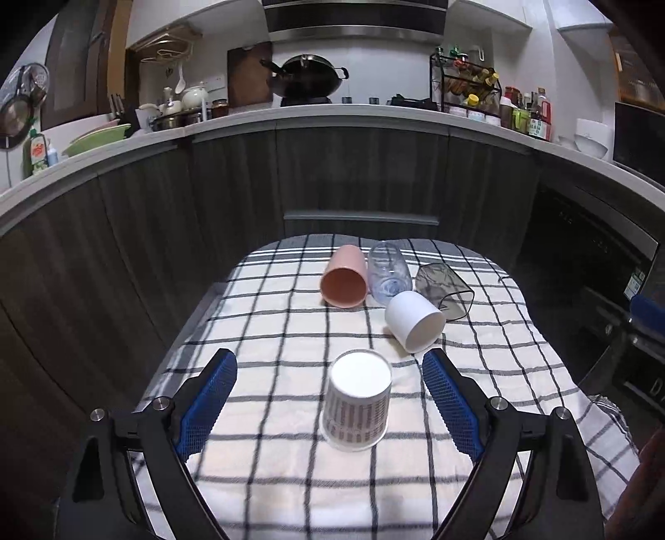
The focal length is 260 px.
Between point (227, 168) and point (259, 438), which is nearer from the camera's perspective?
point (259, 438)

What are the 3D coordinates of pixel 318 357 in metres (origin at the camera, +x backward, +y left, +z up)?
(-0.324, 0.014, -0.098)

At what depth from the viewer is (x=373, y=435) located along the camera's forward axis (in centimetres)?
21.2

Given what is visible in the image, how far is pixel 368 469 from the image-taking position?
0.650 feet

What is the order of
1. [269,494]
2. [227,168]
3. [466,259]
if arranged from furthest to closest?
[227,168] > [466,259] > [269,494]

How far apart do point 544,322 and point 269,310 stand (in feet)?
3.098

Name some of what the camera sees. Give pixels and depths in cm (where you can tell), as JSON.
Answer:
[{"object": "clear cup", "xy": [388, 270]}, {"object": "printed paper cup", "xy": [357, 401], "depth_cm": 17.9}, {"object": "pink cup", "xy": [344, 276], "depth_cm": 40.6}, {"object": "white cup", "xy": [415, 321], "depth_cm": 29.2}, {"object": "checked cloth", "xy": [270, 332], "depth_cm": 36.0}, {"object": "smoky square cup", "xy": [444, 286], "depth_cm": 38.3}]

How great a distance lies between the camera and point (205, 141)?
0.774 m

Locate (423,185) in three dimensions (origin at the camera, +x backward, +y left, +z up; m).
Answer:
(-0.818, -0.335, 0.345)

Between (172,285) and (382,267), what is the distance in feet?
2.581

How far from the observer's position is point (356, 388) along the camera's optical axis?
183mm

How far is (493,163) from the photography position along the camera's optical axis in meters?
0.718

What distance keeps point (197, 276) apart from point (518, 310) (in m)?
1.118

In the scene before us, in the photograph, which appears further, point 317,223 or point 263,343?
point 317,223

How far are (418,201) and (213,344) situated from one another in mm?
811

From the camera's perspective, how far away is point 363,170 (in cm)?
81.5

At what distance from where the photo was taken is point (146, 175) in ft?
2.010

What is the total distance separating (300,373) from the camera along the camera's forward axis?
0.302m
